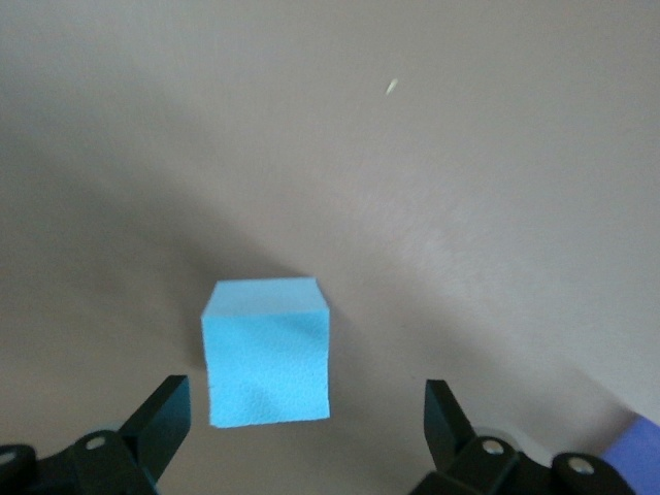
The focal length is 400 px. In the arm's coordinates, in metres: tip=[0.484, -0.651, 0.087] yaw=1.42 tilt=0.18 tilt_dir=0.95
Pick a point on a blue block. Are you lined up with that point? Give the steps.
Blue block: pixel (264, 327)
Where the gripper would land: (302, 372)
Gap right in the picture ≈ -0.017 m
Gap up in the picture ≈ 0.024 m
Picture right, in the arm's axes = (cos(yaw), sin(yaw)) = (cos(1.42), sin(1.42)) = (0.150, 0.989)
Picture up, in the arm's axes = (-sin(yaw), cos(yaw)) = (-0.989, 0.150)
Move = gap right × picture right + gap up × picture up = -0.017 × (0.150, 0.989) + 0.024 × (-0.989, 0.150) = (-0.026, -0.013) m
Target = tip + move = (0.484, -0.651) + (-0.026, -0.013) = (0.458, -0.664) m
Distance to move = √((-0.026)² + (-0.013)²) = 0.029 m
Lined up (within 0.02 m)? 0.029 ≥ 0.02, so no
